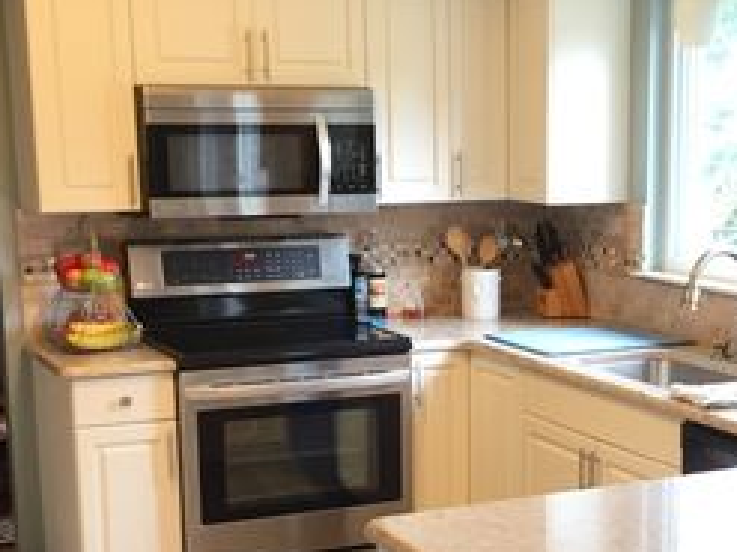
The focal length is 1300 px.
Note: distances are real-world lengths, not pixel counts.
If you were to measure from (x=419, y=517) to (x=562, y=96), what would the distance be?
7.66 ft

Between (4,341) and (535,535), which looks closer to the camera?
(535,535)

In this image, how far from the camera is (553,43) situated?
13.9 ft

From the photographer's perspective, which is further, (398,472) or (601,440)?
(398,472)

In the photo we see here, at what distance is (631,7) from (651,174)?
57cm

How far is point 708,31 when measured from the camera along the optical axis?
3299mm

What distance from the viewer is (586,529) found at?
215 centimetres

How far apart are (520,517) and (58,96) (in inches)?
92.3

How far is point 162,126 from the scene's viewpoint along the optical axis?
4061 millimetres

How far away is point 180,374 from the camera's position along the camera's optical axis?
153 inches

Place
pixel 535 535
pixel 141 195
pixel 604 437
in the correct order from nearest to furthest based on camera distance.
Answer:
pixel 535 535 → pixel 604 437 → pixel 141 195

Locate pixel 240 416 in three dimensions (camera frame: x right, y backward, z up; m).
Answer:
(-0.38, -3.97, -0.42)

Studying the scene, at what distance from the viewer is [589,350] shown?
3.89 meters

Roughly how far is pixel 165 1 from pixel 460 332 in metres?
1.41

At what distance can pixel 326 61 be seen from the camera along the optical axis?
14.1ft

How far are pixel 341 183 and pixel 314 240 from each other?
0.31 metres

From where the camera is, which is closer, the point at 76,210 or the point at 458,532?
the point at 458,532

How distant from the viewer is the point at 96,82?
406 centimetres

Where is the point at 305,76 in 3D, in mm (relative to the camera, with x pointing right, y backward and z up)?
(-196, -4291, 646)

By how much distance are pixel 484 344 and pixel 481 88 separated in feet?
3.14

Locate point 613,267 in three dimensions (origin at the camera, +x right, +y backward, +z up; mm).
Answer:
(857, -4499, 32)

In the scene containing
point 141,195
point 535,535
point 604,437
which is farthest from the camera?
point 141,195

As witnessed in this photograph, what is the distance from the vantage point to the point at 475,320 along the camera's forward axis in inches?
182
